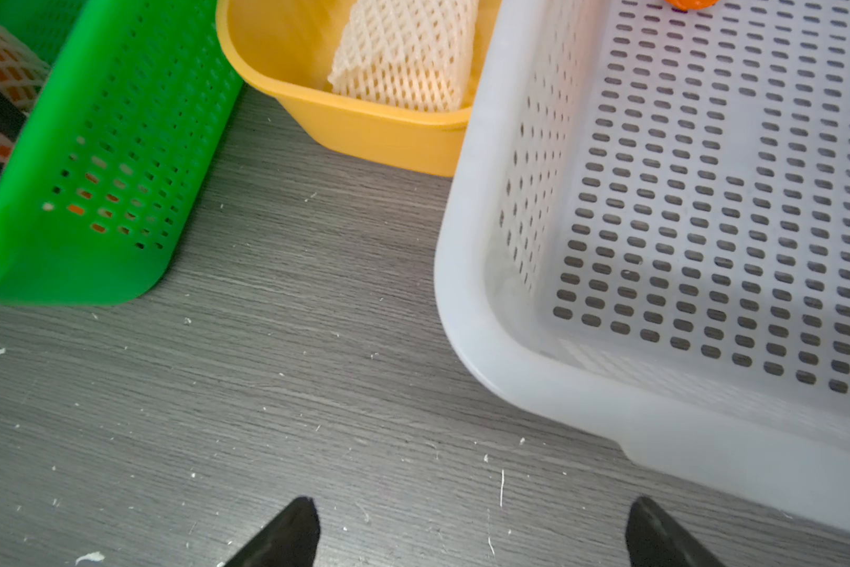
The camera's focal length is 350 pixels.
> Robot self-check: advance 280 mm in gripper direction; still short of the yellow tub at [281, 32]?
No.
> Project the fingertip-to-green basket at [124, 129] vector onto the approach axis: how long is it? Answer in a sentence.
The forward offset of the green basket at [124, 129] from the gripper's fingertips along the tool axis is 116 mm.
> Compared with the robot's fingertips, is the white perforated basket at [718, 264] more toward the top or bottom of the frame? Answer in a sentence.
The white perforated basket at [718, 264] is closer to the top edge than the robot's fingertips.
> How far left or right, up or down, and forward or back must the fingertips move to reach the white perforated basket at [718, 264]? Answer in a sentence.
To bring the fingertips to the white perforated basket at [718, 264], the gripper must move 138 mm right, 20 mm up and 133 mm forward.
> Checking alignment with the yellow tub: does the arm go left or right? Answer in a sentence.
Horizontally, the yellow tub is offset from the gripper to the left.
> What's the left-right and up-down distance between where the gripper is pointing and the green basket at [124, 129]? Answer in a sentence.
Getting the TCP in line with the green basket at [124, 129] takes 165 mm left and 86 mm up.
